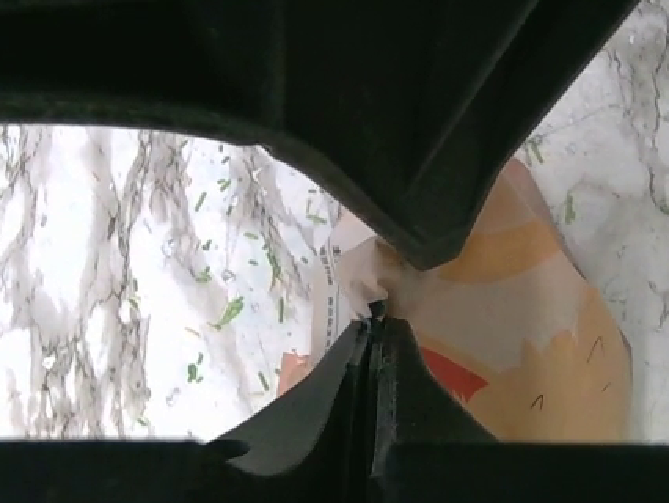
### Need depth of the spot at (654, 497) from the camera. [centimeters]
About 3.0 centimeters.

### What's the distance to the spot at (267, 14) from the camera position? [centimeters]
Roughly 6.2 centimeters from the viewpoint.

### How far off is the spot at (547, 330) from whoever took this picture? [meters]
I'd estimate 0.164 meters.

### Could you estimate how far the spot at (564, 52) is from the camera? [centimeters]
9.8 centimeters, roughly.

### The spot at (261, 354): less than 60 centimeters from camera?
Yes

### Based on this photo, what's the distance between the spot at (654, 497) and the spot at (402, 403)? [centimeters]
approx 6.3 centimeters

